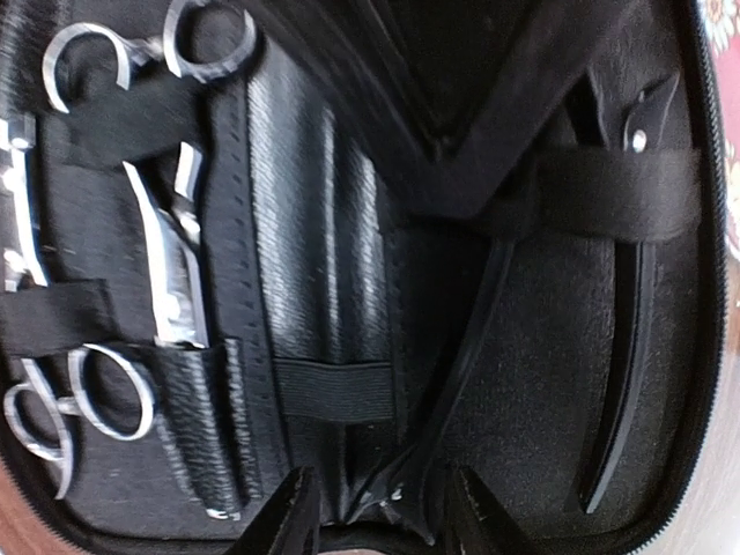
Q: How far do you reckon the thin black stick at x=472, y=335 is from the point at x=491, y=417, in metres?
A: 0.024
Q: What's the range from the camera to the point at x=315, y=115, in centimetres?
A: 8.7
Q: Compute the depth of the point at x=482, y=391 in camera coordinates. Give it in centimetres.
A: 9.5
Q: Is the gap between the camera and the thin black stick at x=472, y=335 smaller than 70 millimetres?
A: no
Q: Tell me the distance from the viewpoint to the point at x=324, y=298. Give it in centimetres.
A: 9.4
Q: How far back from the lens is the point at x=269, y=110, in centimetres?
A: 8.7
